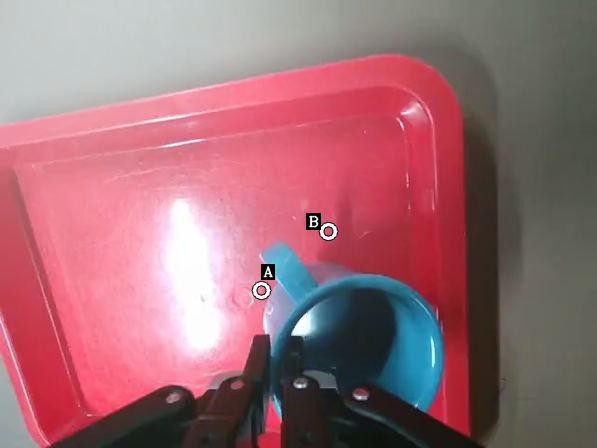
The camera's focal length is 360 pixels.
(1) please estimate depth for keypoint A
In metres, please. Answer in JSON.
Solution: {"estimate_m": 0.244}
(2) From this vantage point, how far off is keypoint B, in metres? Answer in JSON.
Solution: {"estimate_m": 0.223}
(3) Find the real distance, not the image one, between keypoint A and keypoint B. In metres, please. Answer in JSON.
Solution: {"estimate_m": 0.063}
